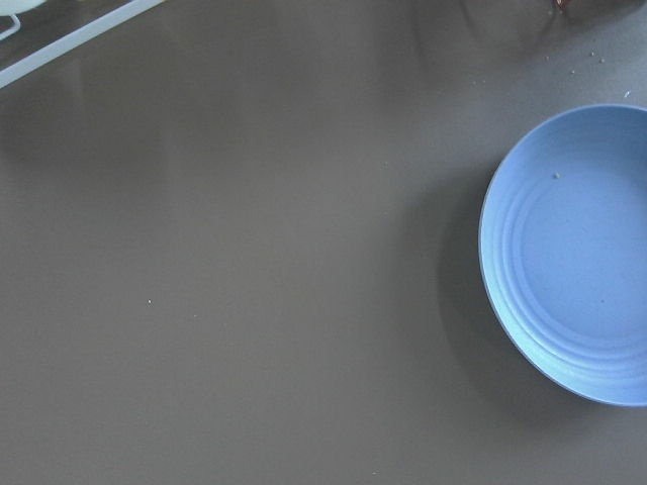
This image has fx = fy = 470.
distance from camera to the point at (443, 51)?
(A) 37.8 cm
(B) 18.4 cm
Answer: (A) 37.8 cm
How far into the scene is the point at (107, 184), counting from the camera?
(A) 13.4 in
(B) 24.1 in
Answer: (A) 13.4 in
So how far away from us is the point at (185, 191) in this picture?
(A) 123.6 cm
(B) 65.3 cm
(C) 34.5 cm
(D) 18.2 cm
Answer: (C) 34.5 cm
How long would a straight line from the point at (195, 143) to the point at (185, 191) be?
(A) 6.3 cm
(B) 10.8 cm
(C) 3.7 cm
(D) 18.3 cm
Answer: (C) 3.7 cm
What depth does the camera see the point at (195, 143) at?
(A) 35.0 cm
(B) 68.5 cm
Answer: (A) 35.0 cm
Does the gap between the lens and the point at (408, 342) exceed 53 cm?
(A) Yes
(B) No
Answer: (B) No
